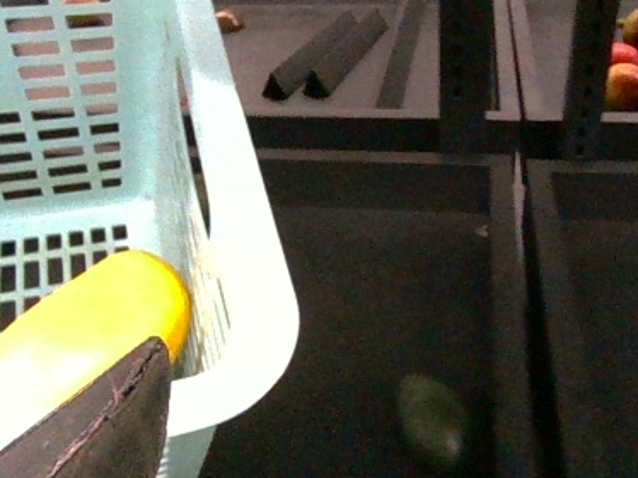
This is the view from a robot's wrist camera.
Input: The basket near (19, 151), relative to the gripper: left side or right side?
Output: Left, that's it.
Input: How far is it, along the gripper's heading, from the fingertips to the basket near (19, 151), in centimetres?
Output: Still 29.2 centimetres.
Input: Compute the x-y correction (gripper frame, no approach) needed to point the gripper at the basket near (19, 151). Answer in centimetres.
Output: It's 23.2 centimetres to the left and 9.9 centimetres down in the gripper's frame.
